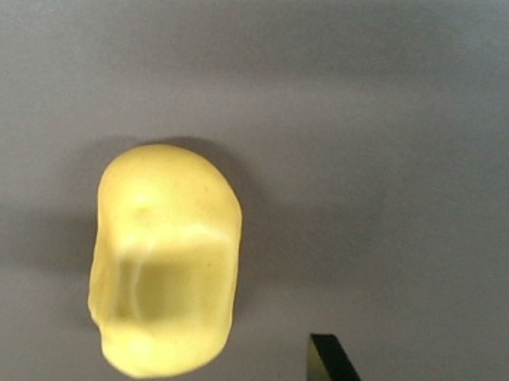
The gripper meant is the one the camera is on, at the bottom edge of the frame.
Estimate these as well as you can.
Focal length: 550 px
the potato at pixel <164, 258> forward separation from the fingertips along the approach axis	12 mm
